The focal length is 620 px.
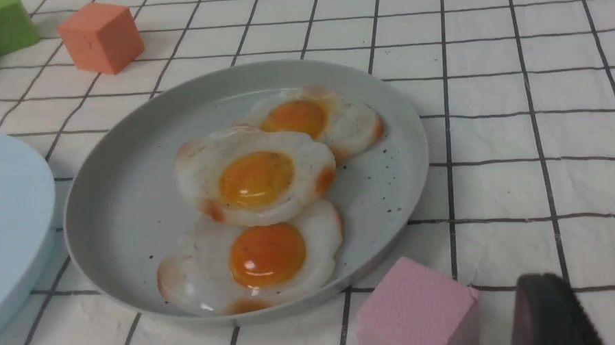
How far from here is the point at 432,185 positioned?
0.32 meters

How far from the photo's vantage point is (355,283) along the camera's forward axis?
284mm

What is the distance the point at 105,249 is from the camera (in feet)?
1.05

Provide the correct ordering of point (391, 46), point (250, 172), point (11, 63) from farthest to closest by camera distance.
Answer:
point (11, 63) > point (391, 46) > point (250, 172)

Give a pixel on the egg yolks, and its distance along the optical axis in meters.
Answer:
[256,177], 0.321 meters

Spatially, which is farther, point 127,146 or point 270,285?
point 127,146

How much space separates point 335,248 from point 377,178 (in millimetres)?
52

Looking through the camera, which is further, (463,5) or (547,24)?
(463,5)

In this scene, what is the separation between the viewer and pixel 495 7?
1.416 ft

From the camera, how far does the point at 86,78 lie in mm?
461

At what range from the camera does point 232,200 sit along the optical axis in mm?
318

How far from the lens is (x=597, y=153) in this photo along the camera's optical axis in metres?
0.31

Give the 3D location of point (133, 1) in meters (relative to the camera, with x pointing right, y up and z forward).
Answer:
(-0.146, 0.145, 0.540)

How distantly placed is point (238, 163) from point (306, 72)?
0.291ft

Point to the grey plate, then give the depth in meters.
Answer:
(127,206), 0.348 meters

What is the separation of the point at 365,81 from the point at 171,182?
0.415ft

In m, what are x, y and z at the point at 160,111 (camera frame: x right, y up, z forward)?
(-0.088, 0.037, 0.386)

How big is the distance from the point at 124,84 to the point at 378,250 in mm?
250

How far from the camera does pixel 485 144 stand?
334 mm
